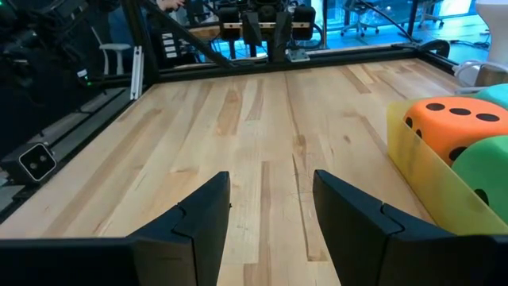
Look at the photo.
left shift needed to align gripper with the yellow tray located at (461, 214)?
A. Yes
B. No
B. No
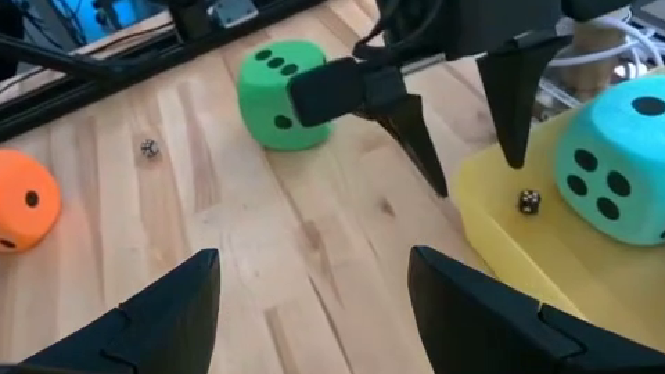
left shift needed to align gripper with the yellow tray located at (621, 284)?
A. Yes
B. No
B. No
